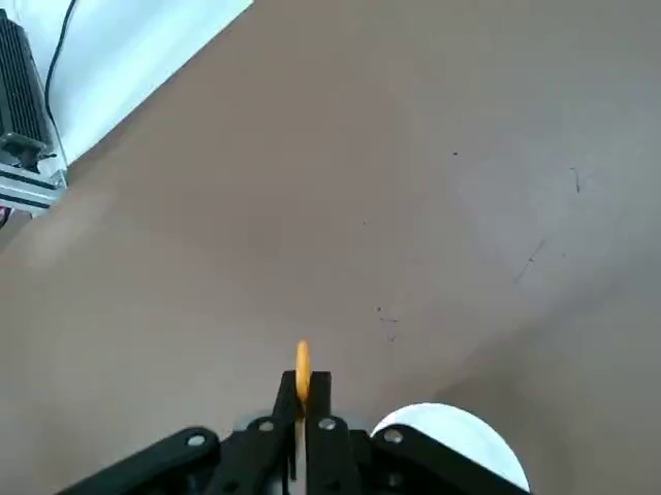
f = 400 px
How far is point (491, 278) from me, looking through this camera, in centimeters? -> 33.4
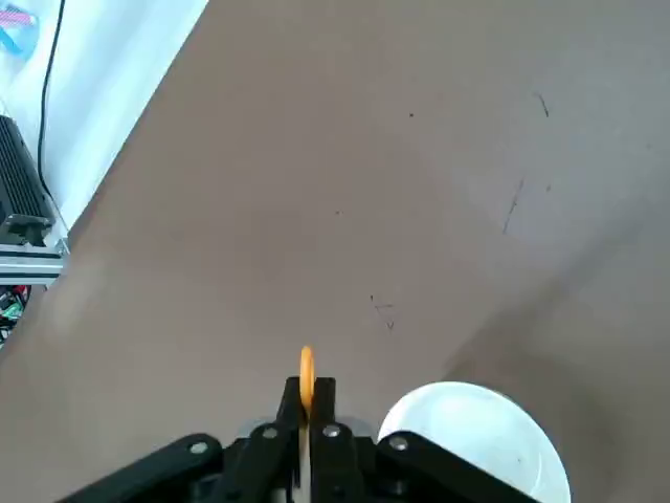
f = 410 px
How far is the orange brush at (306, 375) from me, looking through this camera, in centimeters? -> 14.4
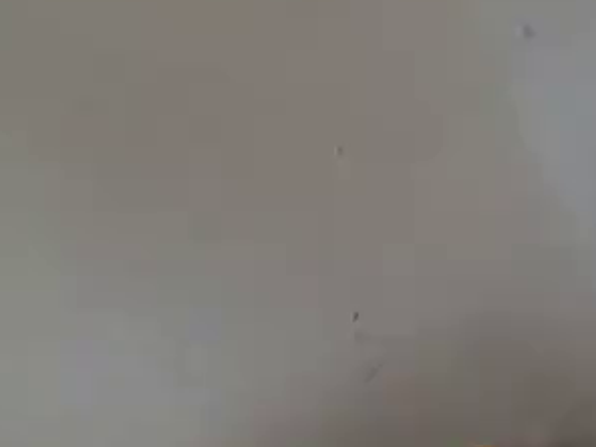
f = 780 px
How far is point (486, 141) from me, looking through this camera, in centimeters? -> 36.1
